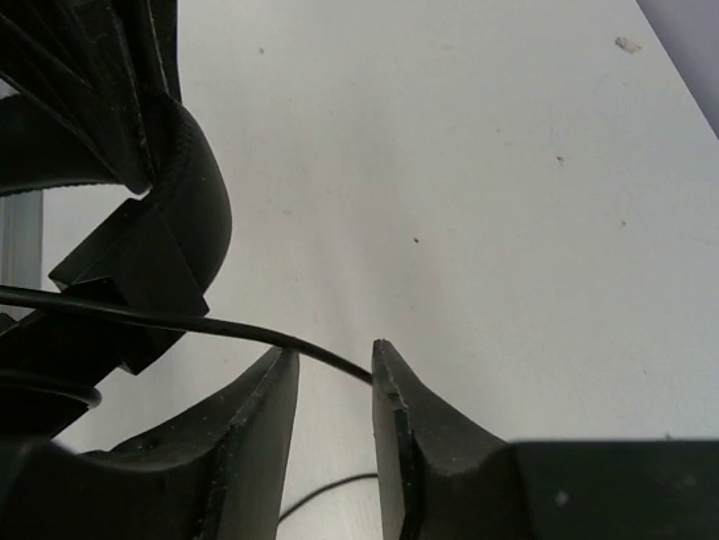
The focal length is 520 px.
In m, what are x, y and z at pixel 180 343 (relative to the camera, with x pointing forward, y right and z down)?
(0.399, -0.140, 0.058)

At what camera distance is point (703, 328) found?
0.473 meters

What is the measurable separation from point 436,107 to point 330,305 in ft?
0.830

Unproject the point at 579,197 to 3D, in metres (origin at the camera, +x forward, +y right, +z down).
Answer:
(0.521, 0.221, -0.072)

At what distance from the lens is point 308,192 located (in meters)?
0.479

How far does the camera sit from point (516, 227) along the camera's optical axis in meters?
0.494

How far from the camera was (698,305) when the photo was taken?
48.3cm

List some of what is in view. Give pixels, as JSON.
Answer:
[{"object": "thin black cable", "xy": [132, 313]}]

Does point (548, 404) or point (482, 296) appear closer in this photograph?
point (548, 404)

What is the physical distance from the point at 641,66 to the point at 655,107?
0.209 ft

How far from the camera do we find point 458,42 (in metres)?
0.597

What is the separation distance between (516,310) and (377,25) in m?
0.359

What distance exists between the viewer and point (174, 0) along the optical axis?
0.164m

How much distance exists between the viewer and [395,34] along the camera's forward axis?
0.588m

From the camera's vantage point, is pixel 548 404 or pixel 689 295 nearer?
pixel 548 404

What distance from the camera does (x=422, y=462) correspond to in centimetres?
6.6

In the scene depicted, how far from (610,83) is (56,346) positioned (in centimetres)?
65.7
